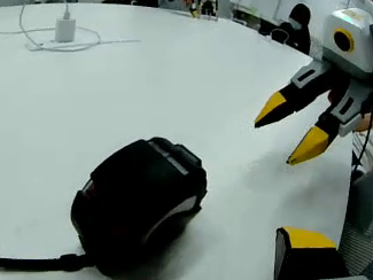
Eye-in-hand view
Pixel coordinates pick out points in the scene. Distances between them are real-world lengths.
point [260, 10] ↔ point [349, 162] distance: 236.5 inches
depth at the tape measure at [139, 202]: 4.5 inches
camera range gap point [260, 10] over point [337, 48]: 197.2 inches
farther target (point [349, 162], point [135, 20]): Point [135, 20]
greater camera distance (point [108, 66], point [272, 192]): Point [108, 66]
range to point [176, 39]: 28.7 inches
